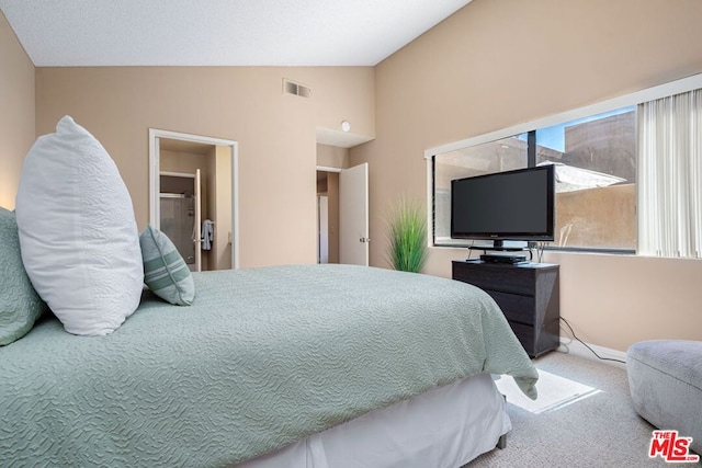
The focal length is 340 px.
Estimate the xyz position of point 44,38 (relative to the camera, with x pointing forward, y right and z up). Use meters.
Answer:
(2.65, -2.37, 1.51)

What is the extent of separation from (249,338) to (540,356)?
8.72ft

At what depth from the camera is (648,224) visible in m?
2.43

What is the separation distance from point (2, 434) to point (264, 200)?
3.74 metres

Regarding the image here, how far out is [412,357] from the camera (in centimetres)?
118

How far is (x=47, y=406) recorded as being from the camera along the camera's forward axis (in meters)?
0.67

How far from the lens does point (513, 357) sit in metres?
1.44

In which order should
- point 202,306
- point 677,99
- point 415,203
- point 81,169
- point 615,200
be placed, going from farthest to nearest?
point 415,203 > point 615,200 > point 677,99 > point 202,306 > point 81,169

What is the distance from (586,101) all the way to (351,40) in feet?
8.59

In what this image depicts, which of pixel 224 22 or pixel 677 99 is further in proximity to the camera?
pixel 224 22

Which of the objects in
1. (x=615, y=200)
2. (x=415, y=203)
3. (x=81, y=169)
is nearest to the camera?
(x=81, y=169)

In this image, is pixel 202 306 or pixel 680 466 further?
pixel 680 466

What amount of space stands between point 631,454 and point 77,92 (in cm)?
475

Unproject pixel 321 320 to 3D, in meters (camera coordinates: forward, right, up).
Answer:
(1.06, -0.09, -0.27)

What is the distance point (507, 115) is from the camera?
11.0 ft

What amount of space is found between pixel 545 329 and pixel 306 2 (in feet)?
11.3

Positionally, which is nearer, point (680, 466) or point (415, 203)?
point (680, 466)

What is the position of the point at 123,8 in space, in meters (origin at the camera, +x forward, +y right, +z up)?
(2.47, -1.64, 1.63)

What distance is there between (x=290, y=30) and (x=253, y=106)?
1047 millimetres

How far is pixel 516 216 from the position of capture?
9.77 feet

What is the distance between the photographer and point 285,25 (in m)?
3.34

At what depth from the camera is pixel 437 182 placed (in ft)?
13.9

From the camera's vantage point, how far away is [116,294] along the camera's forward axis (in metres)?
0.94
